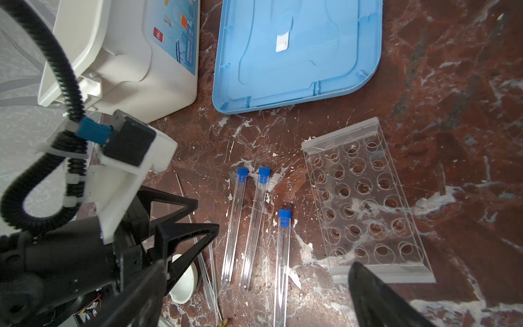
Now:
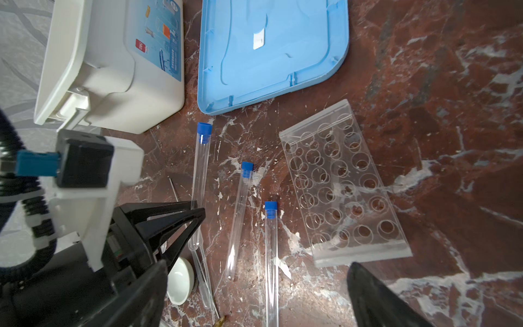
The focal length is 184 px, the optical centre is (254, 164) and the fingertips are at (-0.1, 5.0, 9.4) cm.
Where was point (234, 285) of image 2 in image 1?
[239, 289]
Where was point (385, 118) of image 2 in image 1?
[411, 139]
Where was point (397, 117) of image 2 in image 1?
[423, 139]
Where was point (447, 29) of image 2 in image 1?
[482, 57]
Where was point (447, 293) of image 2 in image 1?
[461, 319]
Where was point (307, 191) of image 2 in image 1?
[325, 204]
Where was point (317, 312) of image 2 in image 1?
[326, 325]
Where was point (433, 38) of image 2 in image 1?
[467, 64]
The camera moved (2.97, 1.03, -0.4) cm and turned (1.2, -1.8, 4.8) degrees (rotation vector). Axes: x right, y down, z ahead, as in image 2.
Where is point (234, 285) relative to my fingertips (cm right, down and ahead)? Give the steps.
Same point in image 1: (239, 289)
Lens distortion: small
Without the rotation = (239, 289) rotated by (-1.2, 1.8, -4.8) degrees = (255, 295)
Disparity in x = 255 - 234 = 21 px
Pixels from centre = 255 - 254 = 1 px
Depth = (focal length * move right - pixels from centre * move ahead) / disparity = (184 * 2.97 - 1 * (-0.4)) / 21 = (546.48 - (-0.4)) / 21 = 546.88 / 21 = 26.0 cm
Right of the camera: about -2.9 cm
Down from the camera: about 16.0 cm
Offset = (right, down, depth) - fingertips = (-2.9, 16.0, 26.0) - (-0.1, 5.0, 9.4) = (-2.8, 11.0, 16.6) cm
Would the fingertips close on that exact spot? no
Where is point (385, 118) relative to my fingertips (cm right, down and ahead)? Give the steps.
Same point in image 1: (411, 139)
Lens distortion: small
Without the rotation = (411, 139) rotated by (-1.2, 1.8, -4.8) degrees = (418, 129)
Disparity in x = 418 - 385 = 33 px
Pixels from centre = 418 - 254 = 164 px
Depth = (focal length * move right - pixels from centre * move ahead) / disparity = (184 * 2.97 - 164 * (-0.4)) / 33 = (546.48 - (-65.6)) / 33 = 612.08 / 33 = 18.5 cm
Right of the camera: about 13.2 cm
Down from the camera: about -4.4 cm
Offset = (right, down, depth) - fingertips = (13.2, -4.4, 18.5) - (-0.1, 5.0, 9.4) = (13.3, -9.4, 9.1) cm
Would the fingertips close on that exact spot? no
